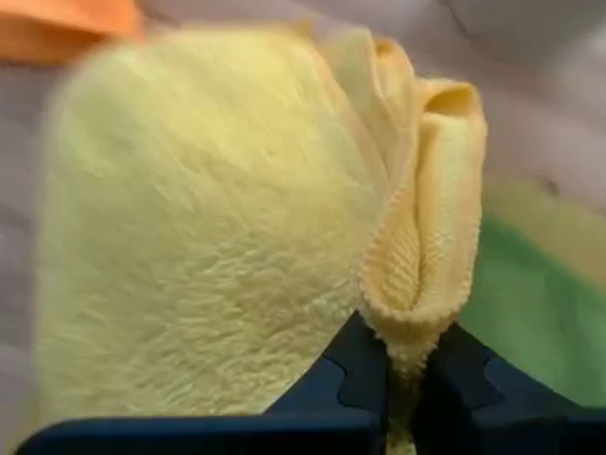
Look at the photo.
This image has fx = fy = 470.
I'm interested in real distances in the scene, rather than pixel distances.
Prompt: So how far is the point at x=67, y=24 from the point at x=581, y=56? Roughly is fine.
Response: about 0.30 meters

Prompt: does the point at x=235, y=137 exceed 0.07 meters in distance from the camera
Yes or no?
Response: yes

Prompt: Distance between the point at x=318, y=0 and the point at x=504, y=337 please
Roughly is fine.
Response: about 0.21 meters

